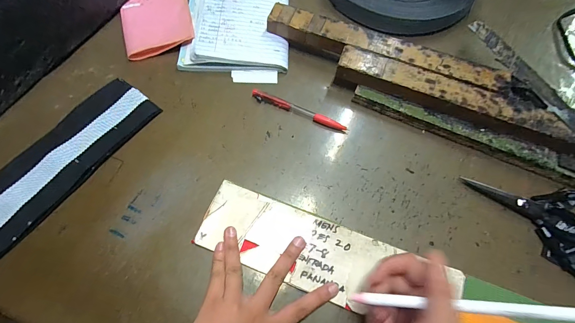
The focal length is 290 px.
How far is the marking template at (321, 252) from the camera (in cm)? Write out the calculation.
Edges: (206, 209), (368, 274)
Real size parallel to the image plane ≈ 18.5 cm
Apparent size = sqrt((368 - 206)^2 + (274 - 209)^2) = 175 px
Depth = focal length * real size / apparent size = 290 * 18.5 / 175 = 30.7 cm
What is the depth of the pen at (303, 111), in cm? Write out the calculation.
Edges: (252, 93), (347, 129)
Real size parallel to the image plane ≈ 13.5 cm
Apparent size = sqrt((347 - 252)^2 + (129 - 93)^2) = 102 px
Depth = focal length * real size / apparent size = 290 * 13.5 / 102 = 38.4 cm
